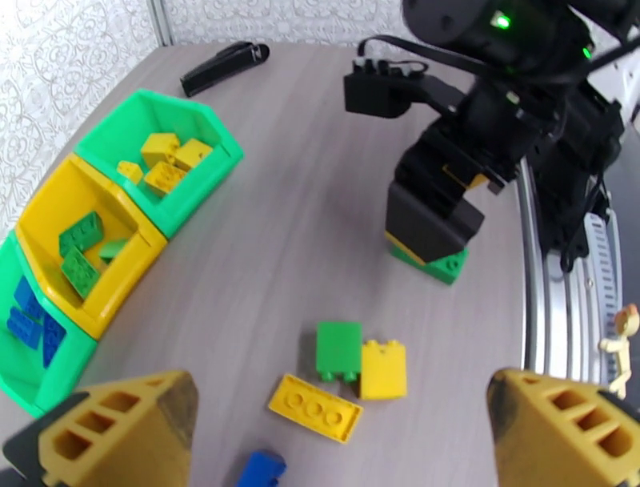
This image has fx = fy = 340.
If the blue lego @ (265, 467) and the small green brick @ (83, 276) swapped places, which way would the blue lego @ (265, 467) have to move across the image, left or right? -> Left
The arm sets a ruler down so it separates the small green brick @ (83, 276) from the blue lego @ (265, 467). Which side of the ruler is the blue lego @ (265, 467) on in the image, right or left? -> Right
